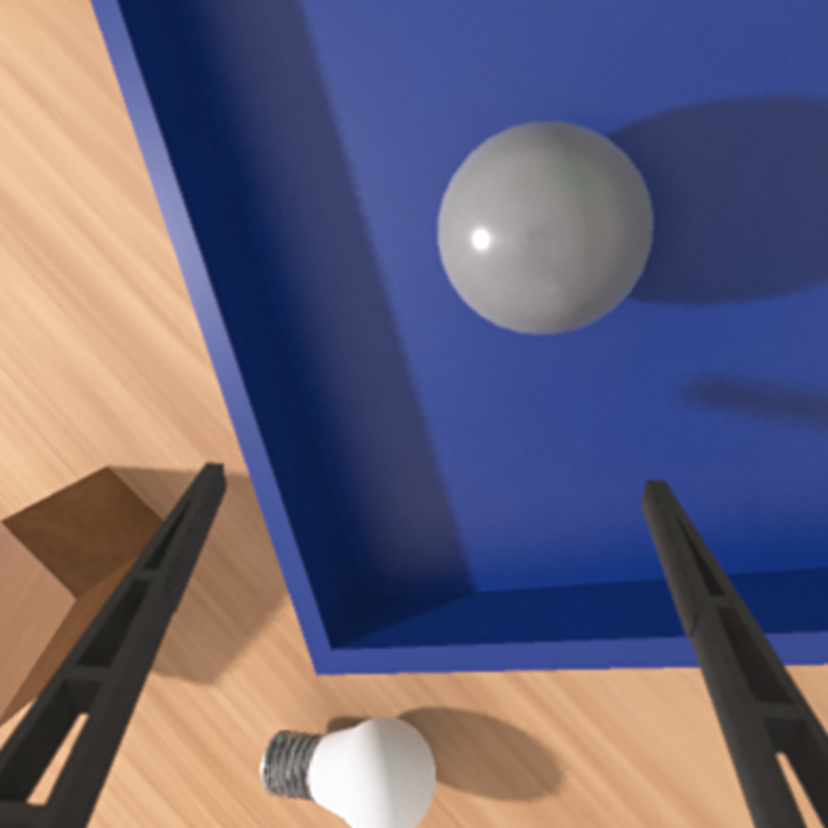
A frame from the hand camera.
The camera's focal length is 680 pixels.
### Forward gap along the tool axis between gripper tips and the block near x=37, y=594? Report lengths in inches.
around 0.9 in

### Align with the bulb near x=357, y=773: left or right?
left

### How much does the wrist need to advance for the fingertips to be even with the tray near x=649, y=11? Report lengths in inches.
around 2.1 in

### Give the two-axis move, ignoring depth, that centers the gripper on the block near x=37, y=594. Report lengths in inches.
4.2 in left, then 2.6 in down

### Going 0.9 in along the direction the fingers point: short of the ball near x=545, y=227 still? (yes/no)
no

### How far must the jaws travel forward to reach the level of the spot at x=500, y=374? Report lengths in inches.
around 1.6 in

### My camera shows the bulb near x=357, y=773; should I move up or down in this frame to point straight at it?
down

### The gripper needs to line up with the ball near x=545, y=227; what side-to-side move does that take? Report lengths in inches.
0.7 in right

